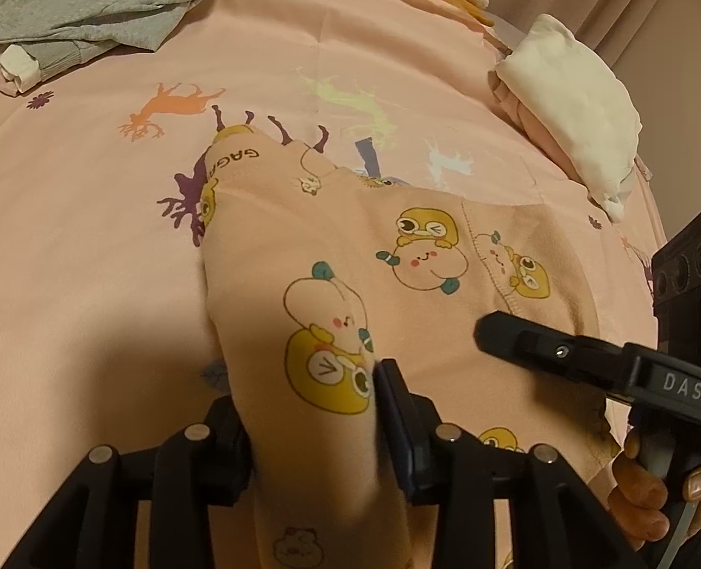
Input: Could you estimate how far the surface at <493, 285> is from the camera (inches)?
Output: approximately 5.9 in
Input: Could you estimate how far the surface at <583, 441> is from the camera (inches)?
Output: approximately 4.7 in
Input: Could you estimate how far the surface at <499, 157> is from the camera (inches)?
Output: approximately 12.1 in
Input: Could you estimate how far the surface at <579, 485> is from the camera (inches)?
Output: approximately 2.1 in
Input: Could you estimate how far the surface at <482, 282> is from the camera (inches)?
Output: approximately 5.9 in
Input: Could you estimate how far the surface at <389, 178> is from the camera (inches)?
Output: approximately 8.4 in
